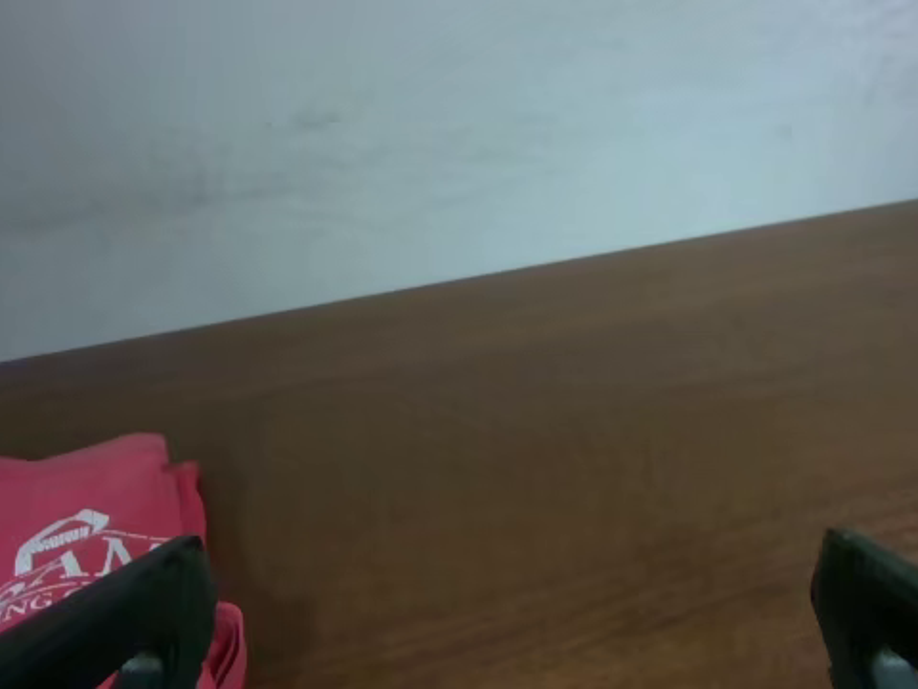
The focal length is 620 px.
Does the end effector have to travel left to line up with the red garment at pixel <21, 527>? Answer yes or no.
Yes.
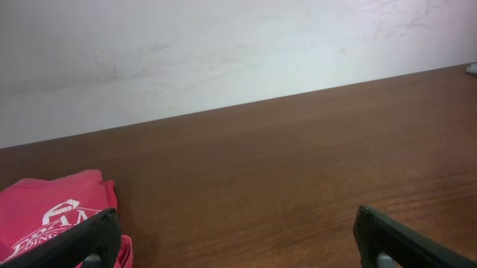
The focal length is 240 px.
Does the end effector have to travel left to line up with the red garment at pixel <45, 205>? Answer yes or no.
Yes.
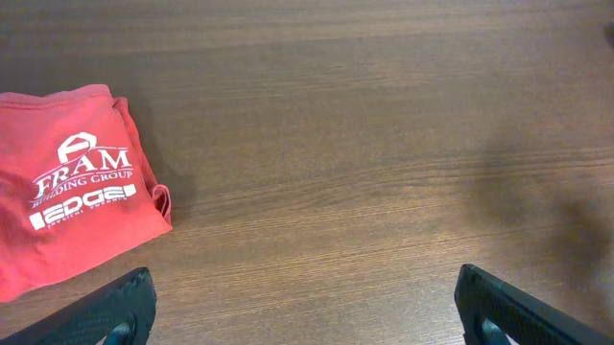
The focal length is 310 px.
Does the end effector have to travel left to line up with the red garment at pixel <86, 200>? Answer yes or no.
Yes.
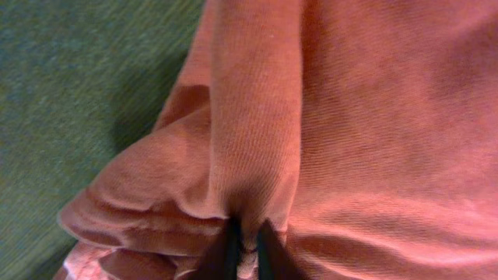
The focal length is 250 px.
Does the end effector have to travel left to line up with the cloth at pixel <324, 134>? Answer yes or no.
No.
